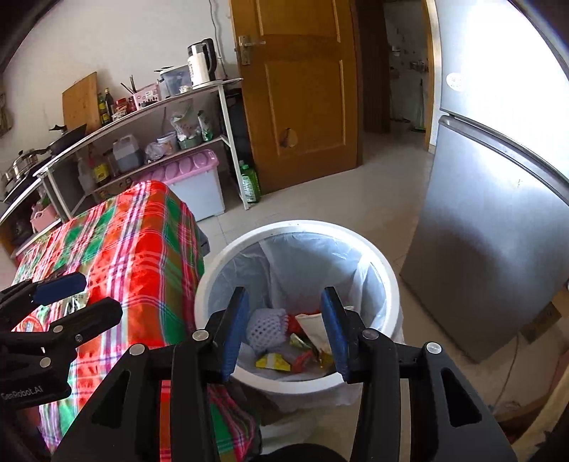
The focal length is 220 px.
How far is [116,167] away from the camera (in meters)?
1.005

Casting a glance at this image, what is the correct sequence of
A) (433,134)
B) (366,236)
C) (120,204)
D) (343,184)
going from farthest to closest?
(433,134) → (343,184) → (366,236) → (120,204)

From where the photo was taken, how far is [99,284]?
216 mm

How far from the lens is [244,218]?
1197 millimetres

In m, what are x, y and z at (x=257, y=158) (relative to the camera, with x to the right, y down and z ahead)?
(-0.147, -0.469, 1.202)

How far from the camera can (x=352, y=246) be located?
11.84 inches

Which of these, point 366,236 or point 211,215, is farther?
point 211,215

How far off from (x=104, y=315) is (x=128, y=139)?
131.7cm

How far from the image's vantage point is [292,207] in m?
1.226

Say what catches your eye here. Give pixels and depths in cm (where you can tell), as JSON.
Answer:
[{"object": "yellow wrapper", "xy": [271, 362], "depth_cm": 31.0}, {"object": "foam fruit net", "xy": [264, 325]}, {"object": "grey fridge", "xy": [497, 213]}, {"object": "white paper bag", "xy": [312, 328], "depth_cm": 31.9}, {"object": "white trash bin", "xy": [213, 269], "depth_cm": 28.3}]

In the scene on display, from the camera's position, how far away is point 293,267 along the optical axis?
1.179ft

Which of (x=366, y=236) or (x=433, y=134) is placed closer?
(x=366, y=236)

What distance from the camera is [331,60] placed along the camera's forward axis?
0.968m

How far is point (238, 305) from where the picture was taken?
0.102m

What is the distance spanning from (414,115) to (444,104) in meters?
3.081

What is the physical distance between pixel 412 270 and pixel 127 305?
2.571ft

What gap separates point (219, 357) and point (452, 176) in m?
0.588

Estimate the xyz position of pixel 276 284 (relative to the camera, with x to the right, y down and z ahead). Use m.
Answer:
(-0.011, 0.077, 0.370)
